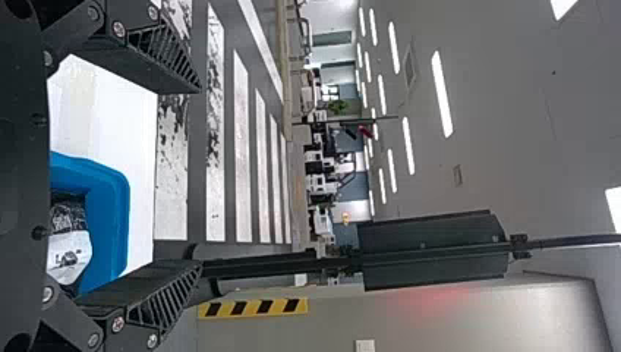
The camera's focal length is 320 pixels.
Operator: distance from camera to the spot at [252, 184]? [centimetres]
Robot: About 376.1 cm from the camera.
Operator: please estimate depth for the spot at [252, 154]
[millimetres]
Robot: It's about 3881 mm away.
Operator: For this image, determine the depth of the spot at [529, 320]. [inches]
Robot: It's 72.3 in away.
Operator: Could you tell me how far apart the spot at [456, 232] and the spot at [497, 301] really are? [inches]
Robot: That's roughly 25.4 in.
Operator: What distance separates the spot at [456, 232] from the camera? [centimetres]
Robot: I'd say 161.4 cm.
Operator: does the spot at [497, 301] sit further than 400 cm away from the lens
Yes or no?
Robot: no
